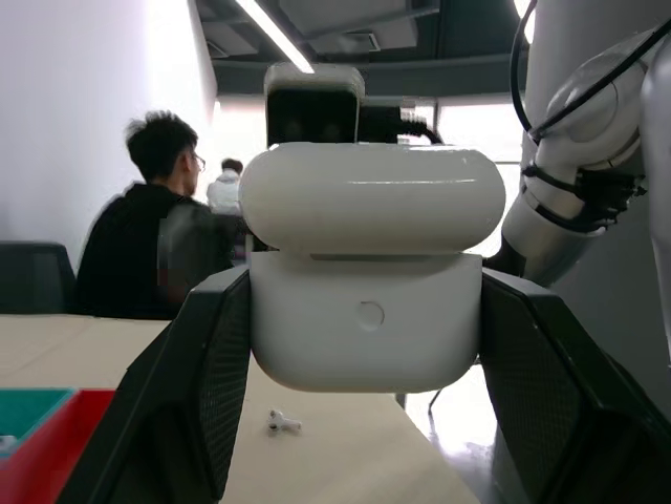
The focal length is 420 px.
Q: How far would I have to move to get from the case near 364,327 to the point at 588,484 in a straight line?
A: roughly 5 cm
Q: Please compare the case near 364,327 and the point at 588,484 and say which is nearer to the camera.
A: That's the point at 588,484.
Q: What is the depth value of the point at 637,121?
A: Close to 25 cm.
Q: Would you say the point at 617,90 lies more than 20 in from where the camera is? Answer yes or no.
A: No
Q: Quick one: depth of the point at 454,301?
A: I'd say 9 cm.
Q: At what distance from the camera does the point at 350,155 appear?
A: Roughly 8 cm.
